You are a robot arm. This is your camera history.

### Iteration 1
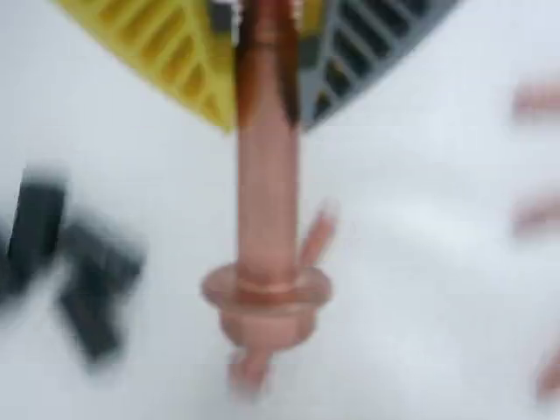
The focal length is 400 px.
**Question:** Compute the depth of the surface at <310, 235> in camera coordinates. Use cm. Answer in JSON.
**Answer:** {"estimate_cm": 32.8}

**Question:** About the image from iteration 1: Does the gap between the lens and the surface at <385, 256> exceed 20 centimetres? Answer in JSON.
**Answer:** {"estimate": true}


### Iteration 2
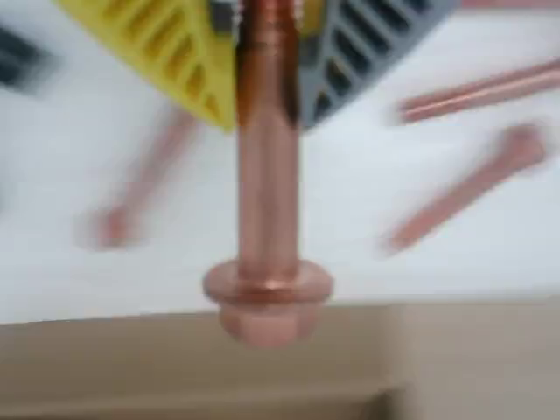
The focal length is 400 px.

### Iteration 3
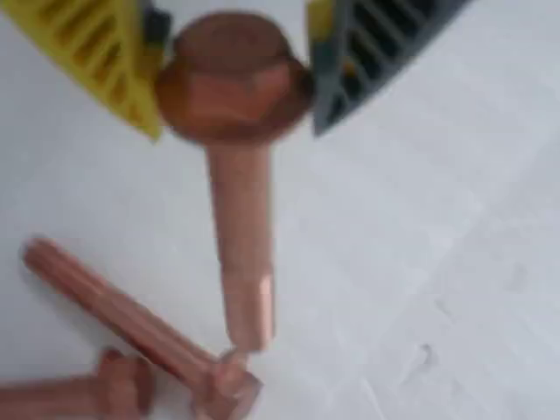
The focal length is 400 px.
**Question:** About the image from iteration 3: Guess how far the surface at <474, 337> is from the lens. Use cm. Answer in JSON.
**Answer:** {"estimate_cm": 25.9}

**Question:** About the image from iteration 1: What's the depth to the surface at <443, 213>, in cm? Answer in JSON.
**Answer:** {"estimate_cm": 32.9}

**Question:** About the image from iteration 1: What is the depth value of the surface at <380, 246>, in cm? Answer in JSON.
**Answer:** {"estimate_cm": 32.5}

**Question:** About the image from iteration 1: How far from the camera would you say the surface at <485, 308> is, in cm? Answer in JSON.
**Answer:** {"estimate_cm": 31.6}

